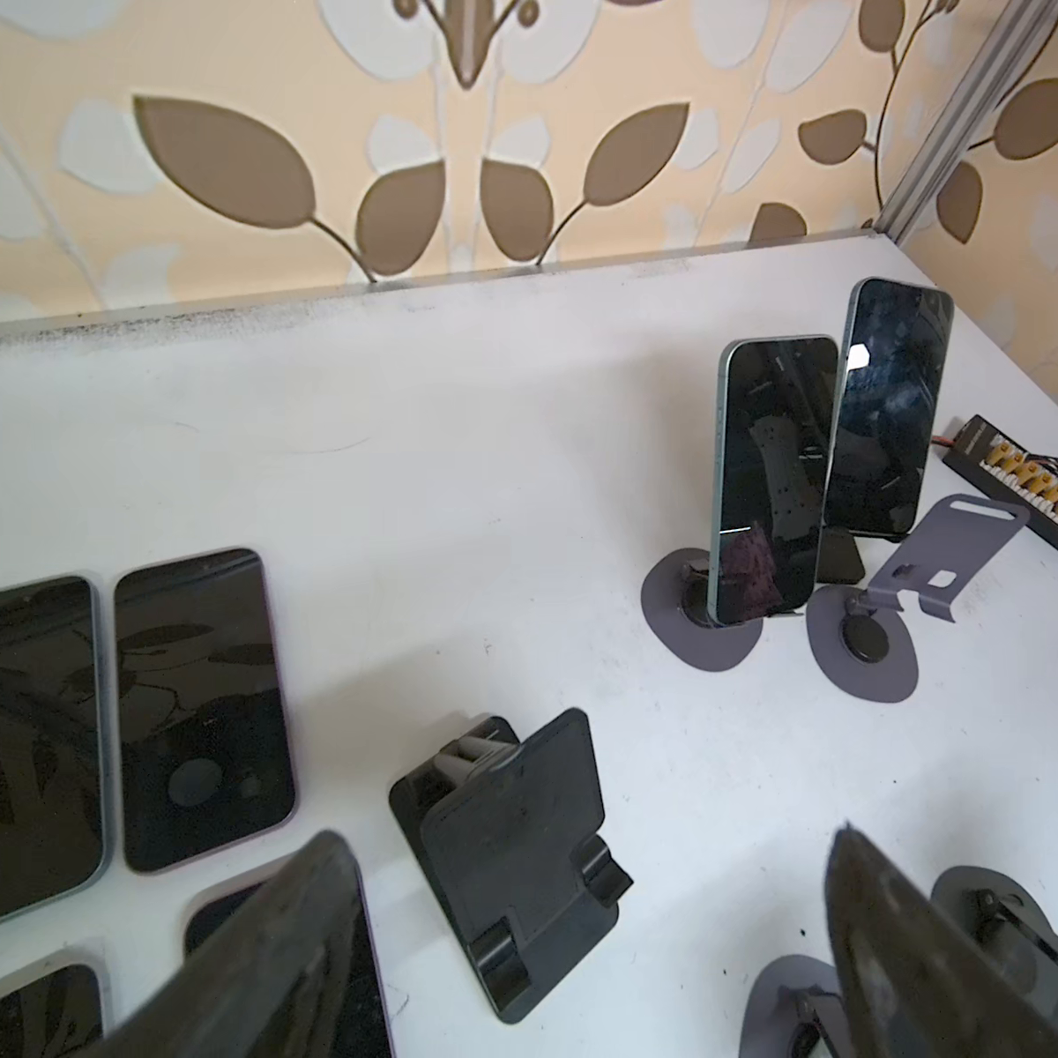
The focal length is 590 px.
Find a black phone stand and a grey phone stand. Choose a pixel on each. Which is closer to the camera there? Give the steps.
Black phone stand: pixel (498, 809), depth ≈ 20.9 cm
Grey phone stand: pixel (704, 644), depth ≈ 38.7 cm
Comparison: 20.9 < 38.7
Closer: black phone stand
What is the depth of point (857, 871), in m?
0.084
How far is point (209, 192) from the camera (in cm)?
41.2
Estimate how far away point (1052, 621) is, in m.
0.466
